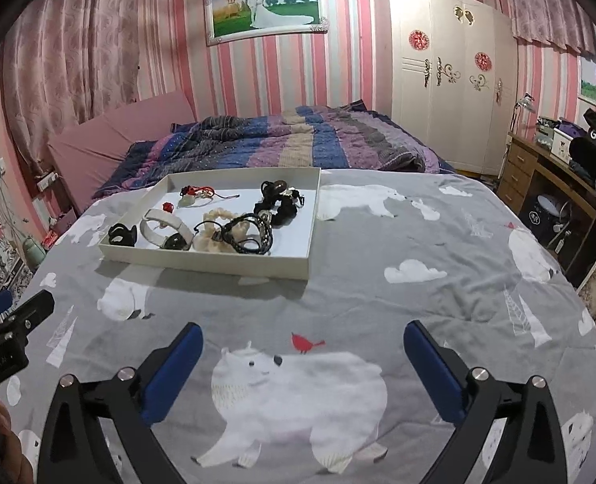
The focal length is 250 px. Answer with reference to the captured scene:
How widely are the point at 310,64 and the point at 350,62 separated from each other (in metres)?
0.442

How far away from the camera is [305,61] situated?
7.193ft

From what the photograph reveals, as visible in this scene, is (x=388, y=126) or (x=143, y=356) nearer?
(x=143, y=356)

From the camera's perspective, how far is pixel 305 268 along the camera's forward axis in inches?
10.15

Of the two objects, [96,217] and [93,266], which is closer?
[93,266]

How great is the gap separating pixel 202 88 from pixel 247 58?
0.653 metres

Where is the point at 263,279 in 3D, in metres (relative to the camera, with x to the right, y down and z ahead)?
(-0.038, 0.042, 0.273)

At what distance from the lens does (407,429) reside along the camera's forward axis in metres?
0.137

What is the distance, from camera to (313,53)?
2.128 meters

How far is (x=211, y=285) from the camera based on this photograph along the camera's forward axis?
10.59 inches

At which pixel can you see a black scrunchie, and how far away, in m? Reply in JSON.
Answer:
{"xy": [283, 208], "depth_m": 0.354}

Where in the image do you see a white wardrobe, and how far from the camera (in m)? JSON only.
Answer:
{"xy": [453, 81], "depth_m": 1.661}

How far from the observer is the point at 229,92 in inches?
95.67

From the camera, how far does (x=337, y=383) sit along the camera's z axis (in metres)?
0.177

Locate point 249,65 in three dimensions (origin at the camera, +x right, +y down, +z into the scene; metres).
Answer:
(-0.549, -2.002, 2.228)

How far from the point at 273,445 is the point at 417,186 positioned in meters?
0.468

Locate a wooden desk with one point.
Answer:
[541,176]

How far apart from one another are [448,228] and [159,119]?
257.1cm

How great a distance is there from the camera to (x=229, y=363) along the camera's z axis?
0.641ft

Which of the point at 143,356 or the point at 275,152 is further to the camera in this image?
the point at 275,152
